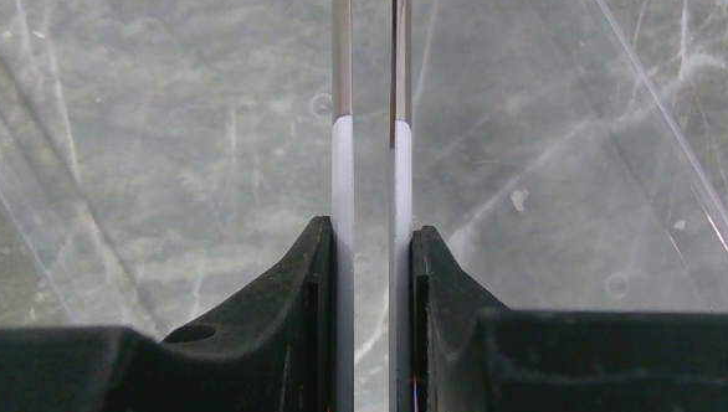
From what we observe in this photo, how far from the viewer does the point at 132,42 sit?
0.225m

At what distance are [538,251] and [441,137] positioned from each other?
0.215ft

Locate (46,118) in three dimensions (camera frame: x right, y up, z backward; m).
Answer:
(-0.128, 0.036, -0.225)

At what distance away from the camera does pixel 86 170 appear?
226mm

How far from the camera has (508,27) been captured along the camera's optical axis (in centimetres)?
23.0

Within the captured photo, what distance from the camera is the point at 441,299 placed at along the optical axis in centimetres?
9.0

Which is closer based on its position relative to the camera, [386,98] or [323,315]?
[323,315]

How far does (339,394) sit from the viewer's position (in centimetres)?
13.0

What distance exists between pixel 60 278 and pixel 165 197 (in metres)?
0.052

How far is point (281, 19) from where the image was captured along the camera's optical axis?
0.227 meters

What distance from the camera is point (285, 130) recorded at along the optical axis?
228 millimetres

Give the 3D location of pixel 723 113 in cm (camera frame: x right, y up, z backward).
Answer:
(16.7, 4.3, -23.5)

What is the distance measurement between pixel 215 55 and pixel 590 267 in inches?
7.32

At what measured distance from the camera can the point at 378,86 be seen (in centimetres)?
22.8

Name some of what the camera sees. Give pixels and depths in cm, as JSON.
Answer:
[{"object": "silver tweezers", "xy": [344, 61], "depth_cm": 22.2}]

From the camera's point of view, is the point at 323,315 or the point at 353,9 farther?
the point at 353,9

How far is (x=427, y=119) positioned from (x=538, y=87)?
0.170ft
